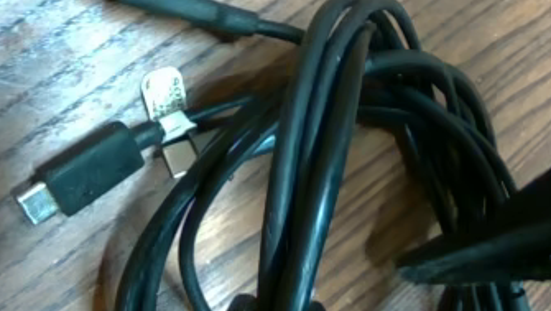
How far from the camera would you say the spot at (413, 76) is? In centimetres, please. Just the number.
15
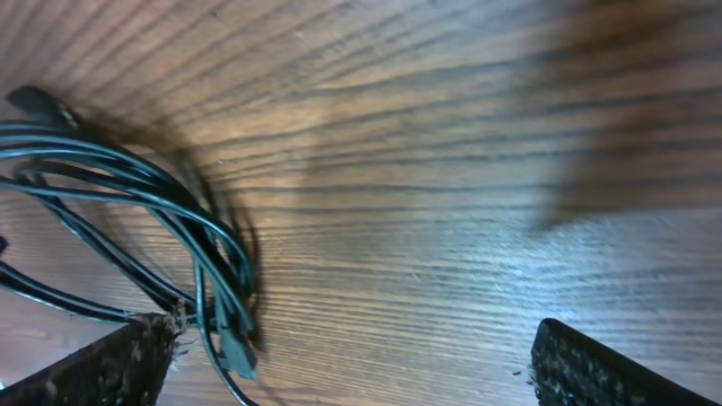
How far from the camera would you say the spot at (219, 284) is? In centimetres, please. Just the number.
18
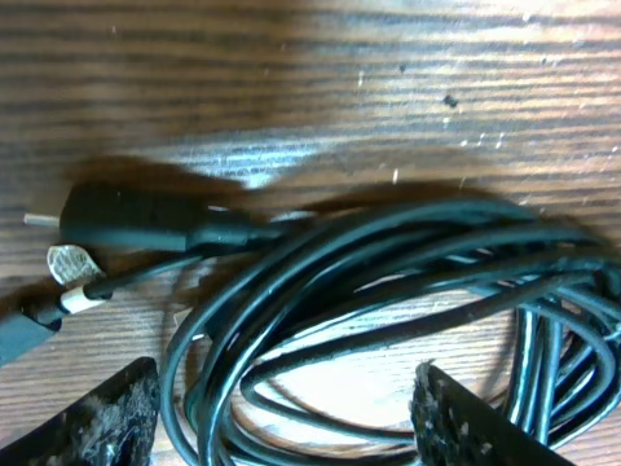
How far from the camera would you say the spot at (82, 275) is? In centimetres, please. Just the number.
9
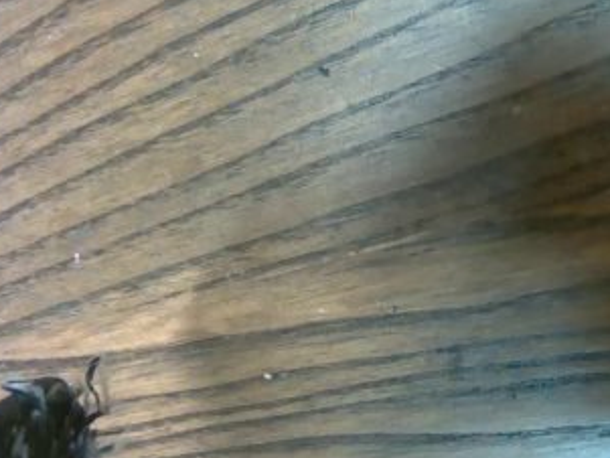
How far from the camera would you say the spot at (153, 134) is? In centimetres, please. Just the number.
13
